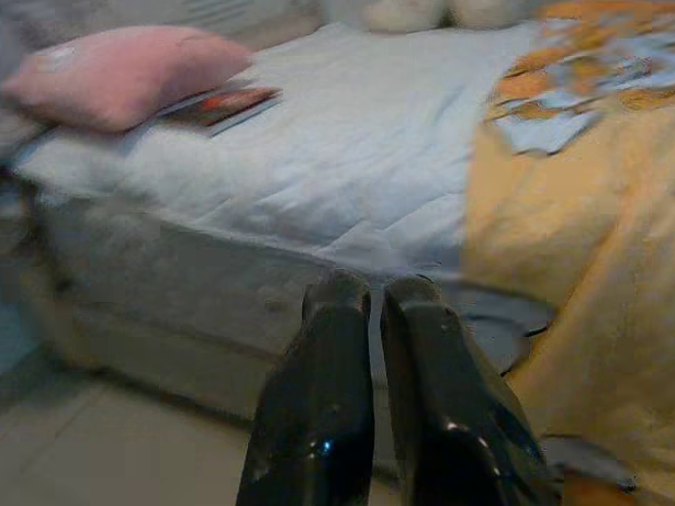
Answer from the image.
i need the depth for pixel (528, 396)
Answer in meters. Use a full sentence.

Pixel (528, 396) sits 0.500 meters from the camera.

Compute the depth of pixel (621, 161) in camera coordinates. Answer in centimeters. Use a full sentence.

The camera is separated from pixel (621, 161) by 46.9 centimeters.

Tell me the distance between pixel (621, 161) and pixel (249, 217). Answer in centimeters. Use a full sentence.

Taking depth into account, pixel (621, 161) and pixel (249, 217) are 44.3 centimeters apart.

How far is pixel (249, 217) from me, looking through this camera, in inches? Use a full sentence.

The depth of pixel (249, 217) is 23.7 inches.

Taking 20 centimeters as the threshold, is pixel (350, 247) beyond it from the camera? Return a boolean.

True

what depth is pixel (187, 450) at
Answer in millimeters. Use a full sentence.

The camera sees pixel (187, 450) at a depth of 898 millimeters.

